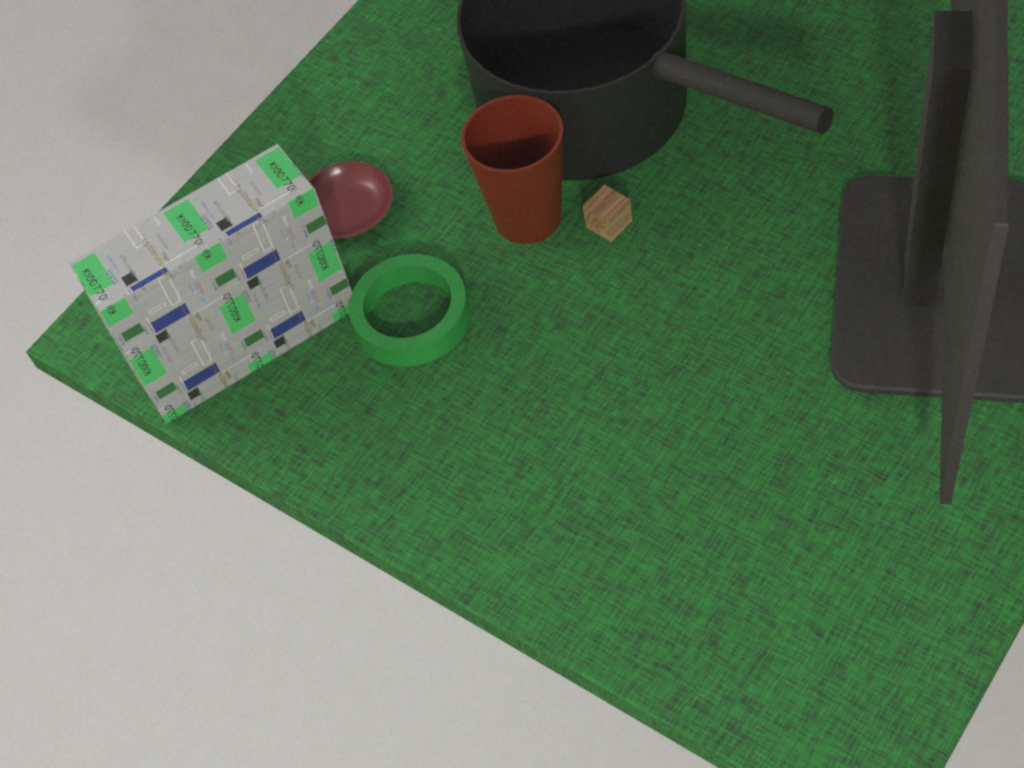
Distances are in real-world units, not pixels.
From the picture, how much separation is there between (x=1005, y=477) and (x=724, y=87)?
38.2 cm

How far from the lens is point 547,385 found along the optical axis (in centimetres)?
129.6

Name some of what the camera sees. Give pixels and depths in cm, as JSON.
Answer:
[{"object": "cube", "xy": [607, 213], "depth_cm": 134.9}]

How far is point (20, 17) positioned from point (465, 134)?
1.773m

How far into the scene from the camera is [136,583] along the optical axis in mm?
2142

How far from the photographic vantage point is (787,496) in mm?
1210

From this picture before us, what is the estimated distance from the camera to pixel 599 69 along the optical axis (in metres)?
1.478

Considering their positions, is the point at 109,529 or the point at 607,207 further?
the point at 109,529

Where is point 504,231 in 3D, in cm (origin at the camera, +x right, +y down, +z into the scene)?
(-0.7, -13.3, 137.3)

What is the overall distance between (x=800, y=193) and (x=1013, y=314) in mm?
216

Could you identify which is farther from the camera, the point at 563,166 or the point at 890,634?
the point at 563,166

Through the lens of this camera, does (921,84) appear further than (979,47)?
Yes

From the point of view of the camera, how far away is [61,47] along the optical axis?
2.752 meters

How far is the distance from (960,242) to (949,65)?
0.119 metres

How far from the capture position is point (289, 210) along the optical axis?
1.233 meters

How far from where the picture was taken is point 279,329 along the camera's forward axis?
132.4cm

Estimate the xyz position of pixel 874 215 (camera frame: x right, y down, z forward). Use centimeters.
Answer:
(30.7, -14.3, 133.5)

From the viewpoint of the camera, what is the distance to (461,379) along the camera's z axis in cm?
131.0
